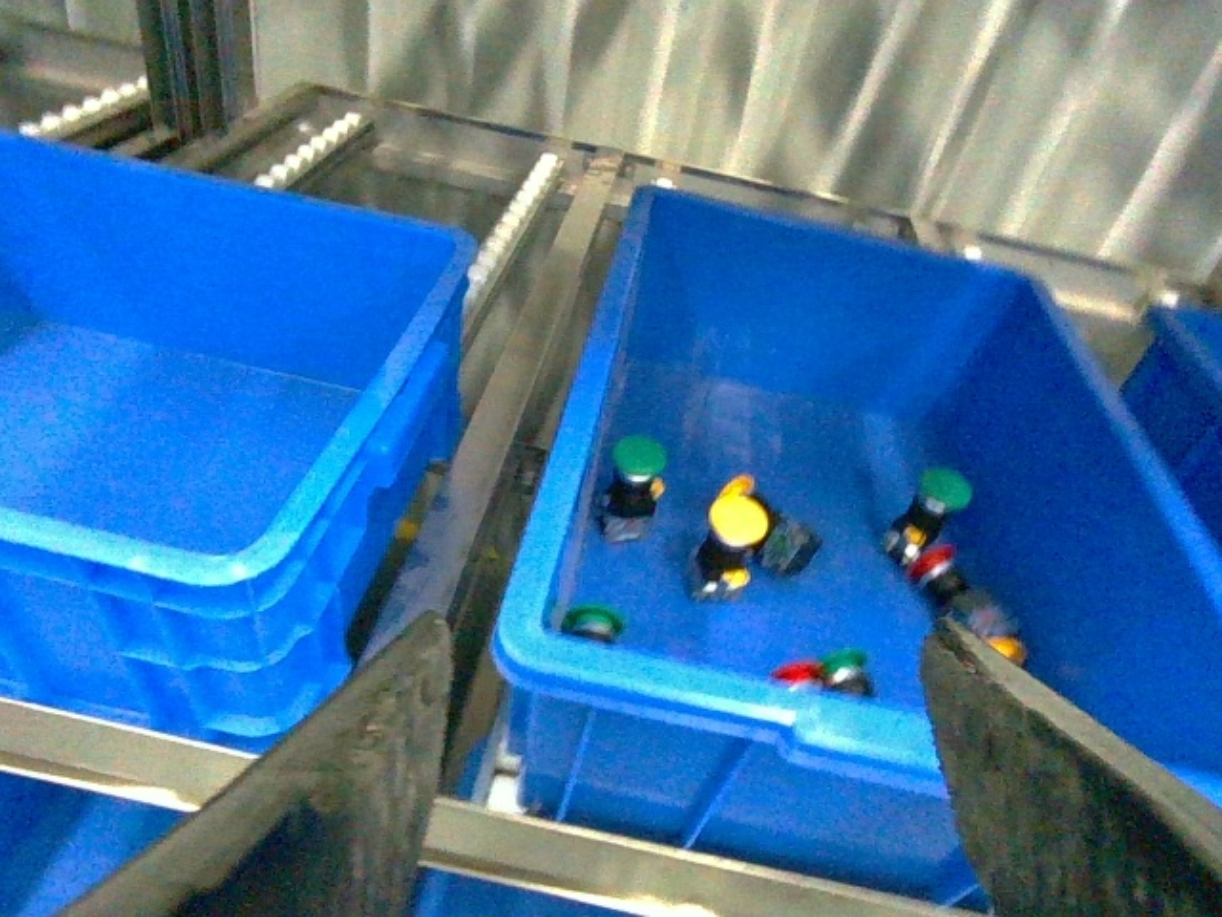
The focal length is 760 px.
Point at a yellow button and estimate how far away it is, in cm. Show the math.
Location: (736, 516)
Endpoints: (709, 521), (766, 521)
Span in the image = 766 - 709 = 57 px
True span: about 3.8 cm
Distance = focal length * true span / span in the image = 760 * 3.8 / 57 = 50.7 cm
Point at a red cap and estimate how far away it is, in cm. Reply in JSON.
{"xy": [940, 554], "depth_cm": 57.9}
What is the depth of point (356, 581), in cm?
42.3
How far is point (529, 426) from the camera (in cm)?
63.7
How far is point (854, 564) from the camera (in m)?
0.595
